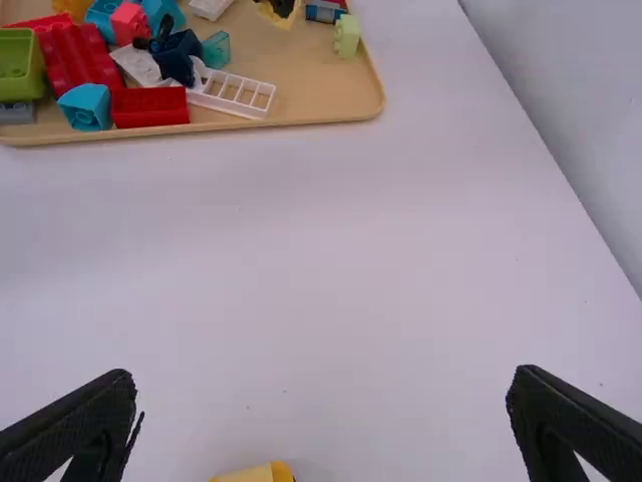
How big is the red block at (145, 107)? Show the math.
True size ≈ 6.5 cm
Edges: (111, 108), (187, 106)
Size in pixels = √((187 − 111)² + (108 − 106)²) = 76 px
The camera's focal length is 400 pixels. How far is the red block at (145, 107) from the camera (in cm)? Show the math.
Depth = focal length × true size ÷ size in pixels = 400 × 6.5 ÷ 76 = 34.2 cm
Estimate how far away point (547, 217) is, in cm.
39.5
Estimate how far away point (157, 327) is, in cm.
28.9
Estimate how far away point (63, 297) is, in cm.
28.9
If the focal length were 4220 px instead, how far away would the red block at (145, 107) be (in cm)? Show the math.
Depth = focal length × true size ÷ size in pixels = 4220 × 6.5 ÷ 76 = 360.9 cm
